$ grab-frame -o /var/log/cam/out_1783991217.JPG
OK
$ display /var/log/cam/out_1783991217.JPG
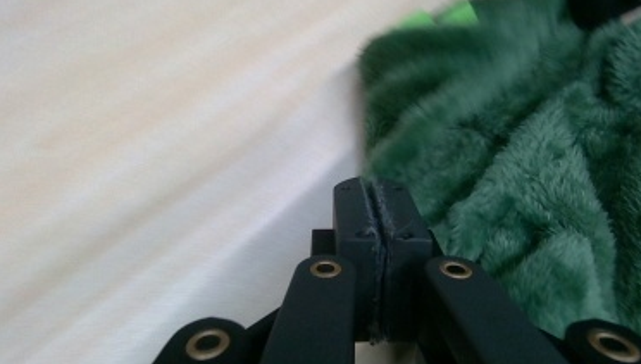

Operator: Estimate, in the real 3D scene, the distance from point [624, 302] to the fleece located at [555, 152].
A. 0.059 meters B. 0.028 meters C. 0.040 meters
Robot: C.
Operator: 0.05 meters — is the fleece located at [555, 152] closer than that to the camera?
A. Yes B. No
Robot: B.
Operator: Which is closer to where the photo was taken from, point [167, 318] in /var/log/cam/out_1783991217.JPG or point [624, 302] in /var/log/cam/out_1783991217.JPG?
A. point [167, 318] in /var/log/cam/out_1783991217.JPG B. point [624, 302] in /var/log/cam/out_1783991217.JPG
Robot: B.
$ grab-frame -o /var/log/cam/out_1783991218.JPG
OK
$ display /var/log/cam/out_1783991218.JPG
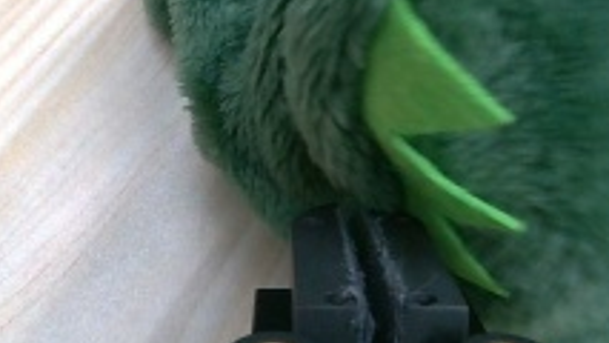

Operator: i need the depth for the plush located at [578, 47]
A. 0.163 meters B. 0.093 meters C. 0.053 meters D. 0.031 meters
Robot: B.
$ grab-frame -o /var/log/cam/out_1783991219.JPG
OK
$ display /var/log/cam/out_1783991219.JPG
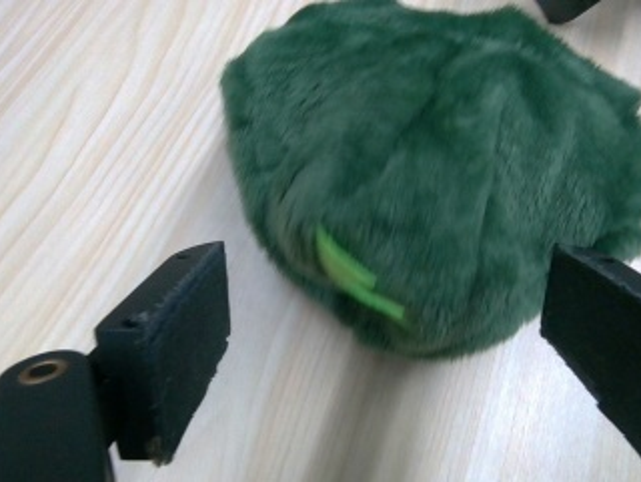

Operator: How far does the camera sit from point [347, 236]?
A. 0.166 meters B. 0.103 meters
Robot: B.
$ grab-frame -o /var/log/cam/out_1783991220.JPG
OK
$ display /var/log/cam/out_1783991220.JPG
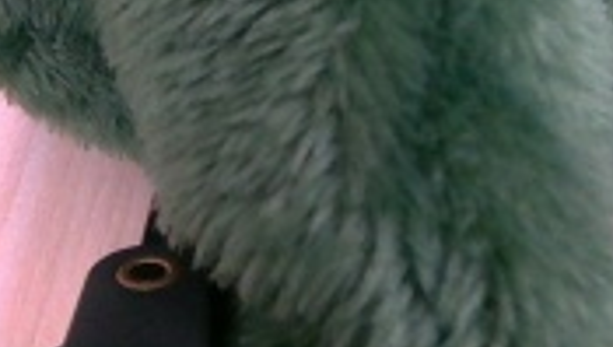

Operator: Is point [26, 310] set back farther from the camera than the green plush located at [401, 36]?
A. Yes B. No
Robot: A.
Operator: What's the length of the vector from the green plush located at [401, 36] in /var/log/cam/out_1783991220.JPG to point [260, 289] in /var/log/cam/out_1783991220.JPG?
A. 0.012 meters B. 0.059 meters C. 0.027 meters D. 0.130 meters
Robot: C.
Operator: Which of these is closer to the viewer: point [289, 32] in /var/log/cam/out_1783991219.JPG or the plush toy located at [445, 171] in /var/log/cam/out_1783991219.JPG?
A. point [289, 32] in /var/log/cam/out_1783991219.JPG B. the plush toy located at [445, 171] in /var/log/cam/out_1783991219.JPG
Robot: B.
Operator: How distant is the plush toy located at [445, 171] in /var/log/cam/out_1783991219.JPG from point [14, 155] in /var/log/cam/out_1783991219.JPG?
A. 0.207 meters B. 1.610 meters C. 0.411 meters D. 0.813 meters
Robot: A.
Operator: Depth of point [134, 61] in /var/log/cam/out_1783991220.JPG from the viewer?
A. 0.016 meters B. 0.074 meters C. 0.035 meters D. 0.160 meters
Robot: B.
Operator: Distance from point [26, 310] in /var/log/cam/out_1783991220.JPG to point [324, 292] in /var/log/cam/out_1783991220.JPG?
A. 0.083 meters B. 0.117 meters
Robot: A.
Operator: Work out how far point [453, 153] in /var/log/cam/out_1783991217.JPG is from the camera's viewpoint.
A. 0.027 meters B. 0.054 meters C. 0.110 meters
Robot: C.
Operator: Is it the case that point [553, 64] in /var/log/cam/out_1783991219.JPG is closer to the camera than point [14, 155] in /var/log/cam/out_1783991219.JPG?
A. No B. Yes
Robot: B.
